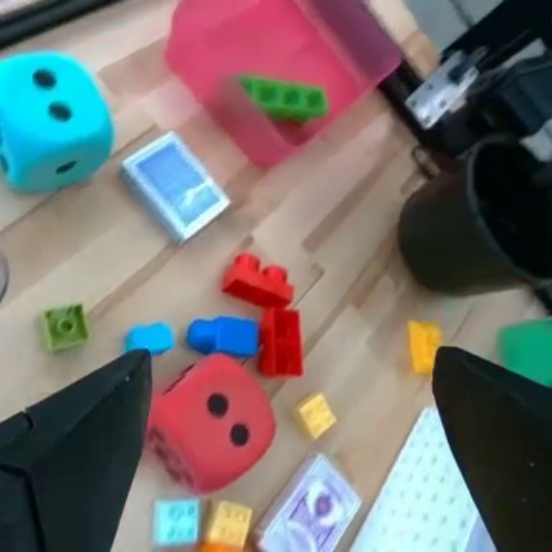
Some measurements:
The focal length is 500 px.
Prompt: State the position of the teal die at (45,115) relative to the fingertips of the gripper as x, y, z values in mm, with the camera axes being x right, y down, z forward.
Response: (-162, -140, 253)

